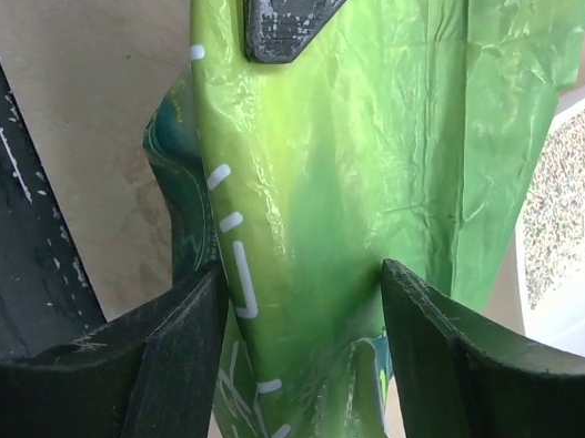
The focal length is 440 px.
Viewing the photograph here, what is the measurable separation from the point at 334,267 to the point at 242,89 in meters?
0.058

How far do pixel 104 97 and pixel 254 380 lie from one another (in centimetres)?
19.1

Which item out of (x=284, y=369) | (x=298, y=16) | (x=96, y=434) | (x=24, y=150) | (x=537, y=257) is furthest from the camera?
(x=537, y=257)

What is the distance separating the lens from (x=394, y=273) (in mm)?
127

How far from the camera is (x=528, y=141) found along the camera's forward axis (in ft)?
0.506

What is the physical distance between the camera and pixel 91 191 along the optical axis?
25.1 centimetres

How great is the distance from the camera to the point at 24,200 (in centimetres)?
23.3

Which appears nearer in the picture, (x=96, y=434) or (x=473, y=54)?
(x=96, y=434)

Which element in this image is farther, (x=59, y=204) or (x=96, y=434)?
(x=59, y=204)

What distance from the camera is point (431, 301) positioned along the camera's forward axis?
0.335ft

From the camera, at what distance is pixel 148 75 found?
25.6 cm

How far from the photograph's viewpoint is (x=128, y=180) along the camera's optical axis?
0.852ft

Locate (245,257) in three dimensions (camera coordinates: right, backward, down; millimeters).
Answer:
(-12, -117, 10)

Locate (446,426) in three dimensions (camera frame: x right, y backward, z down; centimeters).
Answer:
(2.8, -7.9, 3.8)

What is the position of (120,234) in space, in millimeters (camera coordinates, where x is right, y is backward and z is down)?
(-102, -262, 9)

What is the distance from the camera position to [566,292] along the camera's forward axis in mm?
521

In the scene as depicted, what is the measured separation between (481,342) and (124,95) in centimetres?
23.6

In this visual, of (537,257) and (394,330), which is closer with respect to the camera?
(394,330)

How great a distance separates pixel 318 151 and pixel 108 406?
3.32 inches

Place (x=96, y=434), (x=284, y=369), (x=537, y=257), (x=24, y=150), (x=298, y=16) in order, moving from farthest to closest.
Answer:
(x=537, y=257), (x=24, y=150), (x=284, y=369), (x=298, y=16), (x=96, y=434)

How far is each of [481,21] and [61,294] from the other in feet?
0.802

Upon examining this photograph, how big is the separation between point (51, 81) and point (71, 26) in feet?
0.103

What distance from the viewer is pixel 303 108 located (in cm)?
12.0
